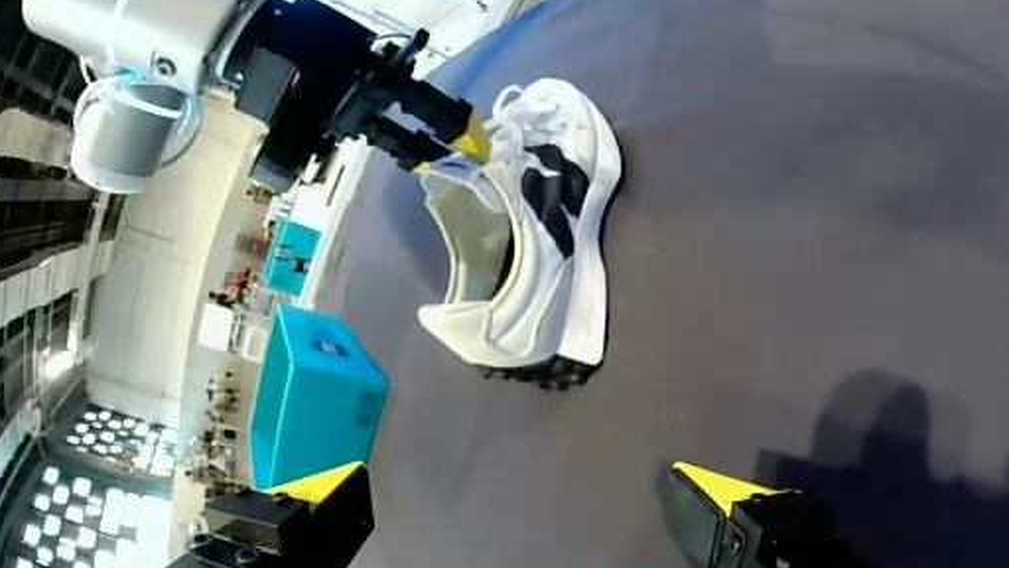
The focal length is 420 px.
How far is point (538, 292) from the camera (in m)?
0.275
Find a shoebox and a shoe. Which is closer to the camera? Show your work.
Shoebox: pixel (320, 397), depth ≈ 48.9 cm
Shoe: pixel (521, 312), depth ≈ 27.1 cm
Comparison: 27.1 < 48.9
Closer to the camera: shoe
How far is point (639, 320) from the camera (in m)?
0.280
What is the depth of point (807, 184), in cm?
20.4
